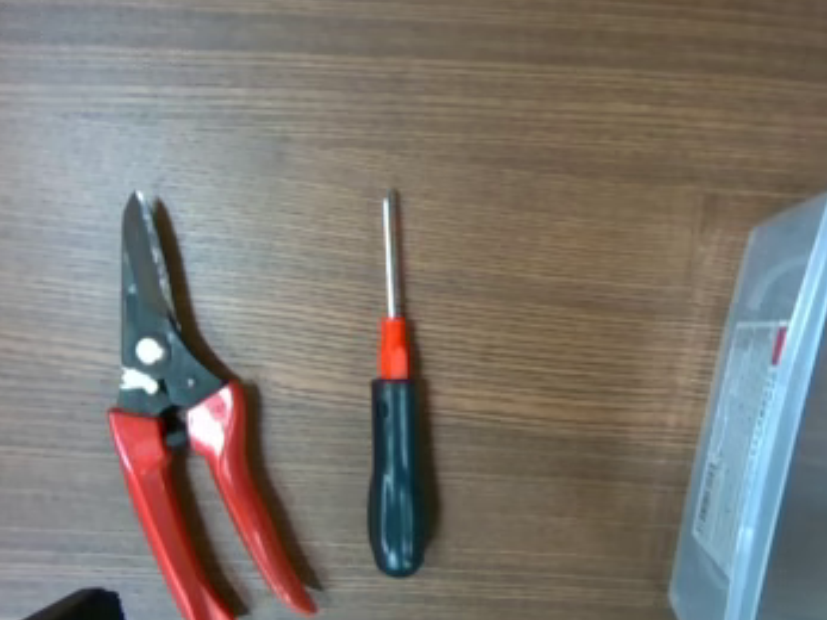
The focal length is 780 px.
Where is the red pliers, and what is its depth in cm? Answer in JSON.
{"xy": [179, 411], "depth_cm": 29.5}
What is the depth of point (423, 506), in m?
0.301
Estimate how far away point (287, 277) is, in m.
0.301
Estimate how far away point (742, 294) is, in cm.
29.1
